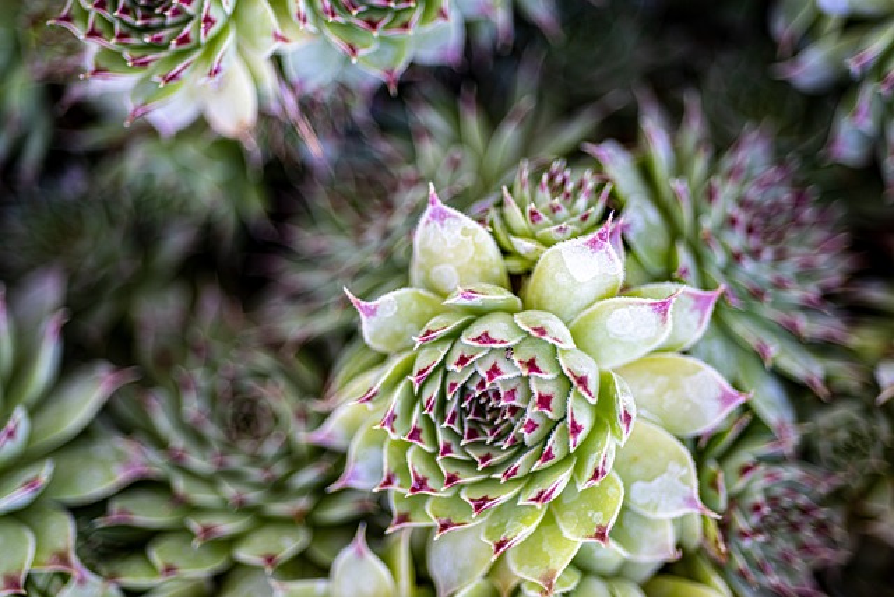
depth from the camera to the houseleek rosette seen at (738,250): 0.282 meters
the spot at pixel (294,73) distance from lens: 0.283 meters
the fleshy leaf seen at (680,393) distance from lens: 0.261 meters
